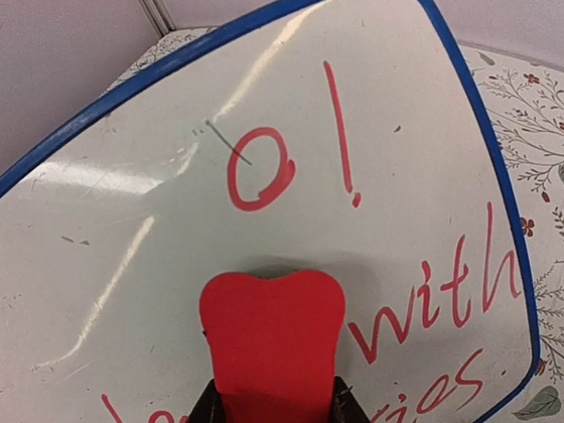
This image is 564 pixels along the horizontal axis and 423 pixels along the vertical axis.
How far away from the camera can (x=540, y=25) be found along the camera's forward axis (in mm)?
277

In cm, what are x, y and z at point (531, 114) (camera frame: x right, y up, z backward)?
(23.7, 9.3, -25.9)

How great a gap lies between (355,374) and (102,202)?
10.5 cm

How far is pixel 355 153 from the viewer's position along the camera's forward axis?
0.334 ft

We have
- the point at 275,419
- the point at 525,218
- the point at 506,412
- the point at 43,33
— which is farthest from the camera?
the point at 43,33

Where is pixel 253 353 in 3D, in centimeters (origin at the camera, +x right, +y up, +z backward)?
(-0.7, -3.6, -8.2)

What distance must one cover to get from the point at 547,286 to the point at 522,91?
8.21 inches

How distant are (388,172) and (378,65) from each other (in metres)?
0.034

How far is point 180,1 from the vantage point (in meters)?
0.548

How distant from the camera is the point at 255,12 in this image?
0.091 metres

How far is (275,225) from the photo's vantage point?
10.2cm

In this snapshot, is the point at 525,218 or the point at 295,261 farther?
the point at 525,218

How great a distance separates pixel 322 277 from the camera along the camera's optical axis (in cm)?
8.6

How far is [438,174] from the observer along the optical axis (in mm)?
107

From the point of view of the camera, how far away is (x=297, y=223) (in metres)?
0.103

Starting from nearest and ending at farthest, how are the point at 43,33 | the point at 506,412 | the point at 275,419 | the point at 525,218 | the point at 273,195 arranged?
the point at 275,419 → the point at 273,195 → the point at 506,412 → the point at 525,218 → the point at 43,33

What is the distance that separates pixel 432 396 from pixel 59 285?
153 mm

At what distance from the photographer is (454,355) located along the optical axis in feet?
0.401

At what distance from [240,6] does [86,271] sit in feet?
1.776

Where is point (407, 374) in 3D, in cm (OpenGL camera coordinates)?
(5.0, -6.4, -12.0)

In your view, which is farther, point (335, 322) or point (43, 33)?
point (43, 33)

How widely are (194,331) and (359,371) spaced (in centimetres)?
6.2

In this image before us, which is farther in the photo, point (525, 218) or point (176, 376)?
point (525, 218)
